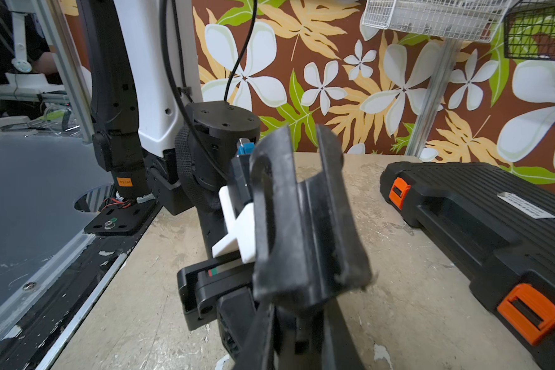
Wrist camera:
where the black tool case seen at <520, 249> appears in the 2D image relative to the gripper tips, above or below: above
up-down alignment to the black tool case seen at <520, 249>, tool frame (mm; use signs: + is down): 89
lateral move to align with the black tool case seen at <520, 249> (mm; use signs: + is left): -271
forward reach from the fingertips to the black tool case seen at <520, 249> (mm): 130
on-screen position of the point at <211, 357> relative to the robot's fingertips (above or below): below
